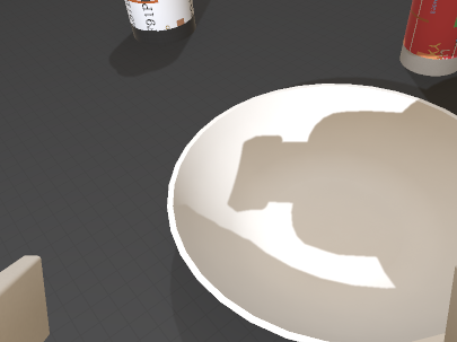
sideways offset of the bowl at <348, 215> from fingertips ... right by 61 millimeters
offset from gripper axis to the point at <81, 128> ... left by 130 millimeters, then up by 14 millimeters
the point at <115, 251> separation from fingertips ... 165 millimeters
the point at <81, 128> offset from the gripper tips along pointing direction ... 241 millimeters
axial distance tip to the bowl ... 148 millimeters
